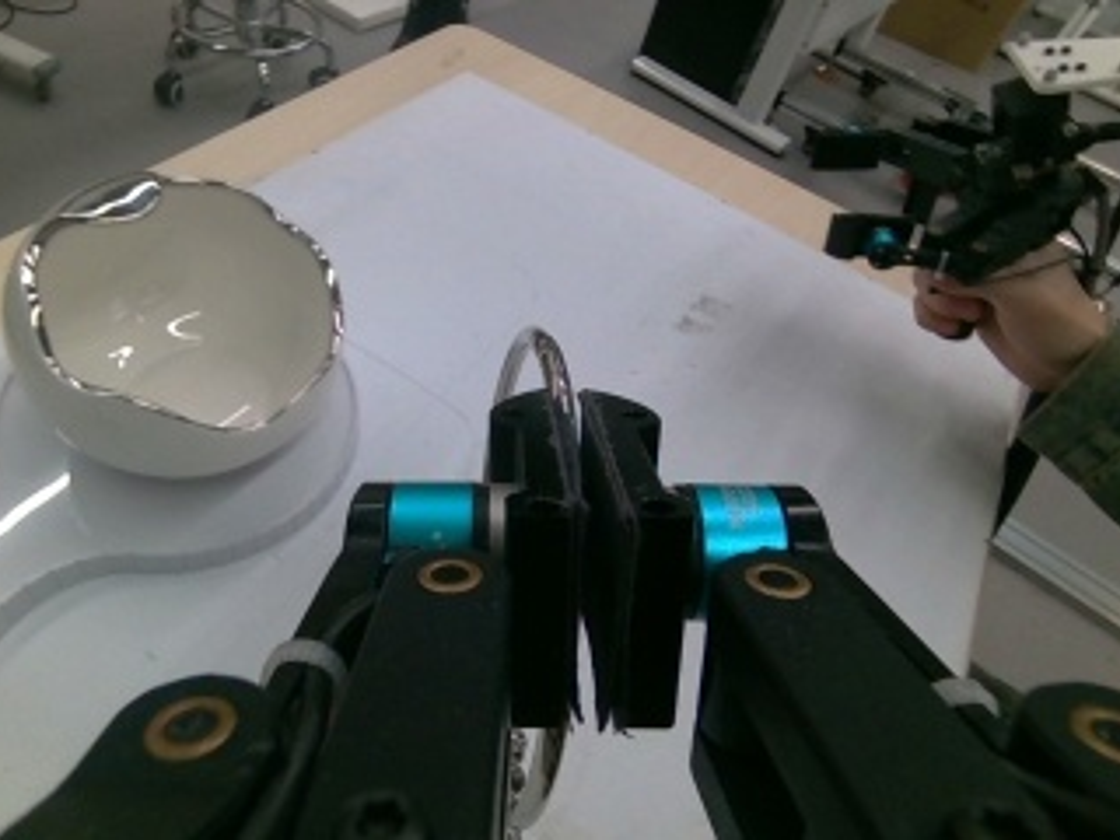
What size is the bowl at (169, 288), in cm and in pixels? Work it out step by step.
True span ≈ 13.0 cm
Edges: (149, 475), (192, 184)
Span in the image = √((192 − 149)² + (475 − 184)²) = 294 px
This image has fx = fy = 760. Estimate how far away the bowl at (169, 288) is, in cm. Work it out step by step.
Depth = focal length × true span ÷ span in the image = 760 × 13.0 ÷ 294 = 33.6 cm
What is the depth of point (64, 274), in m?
0.31
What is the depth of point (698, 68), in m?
2.03
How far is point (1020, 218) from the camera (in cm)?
37.4
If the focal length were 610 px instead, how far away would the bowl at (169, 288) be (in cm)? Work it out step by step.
Depth = focal length × true span ÷ span in the image = 610 × 13.0 ÷ 294 = 27.0 cm
